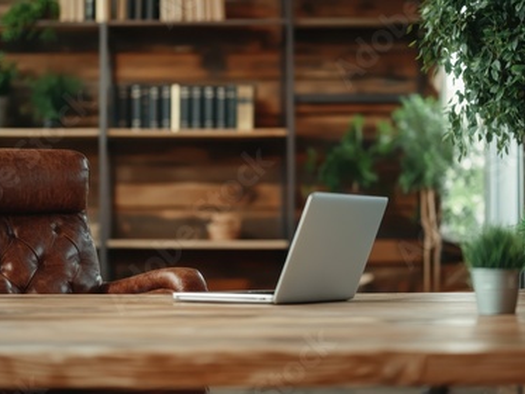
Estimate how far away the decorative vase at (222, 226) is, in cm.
525.8
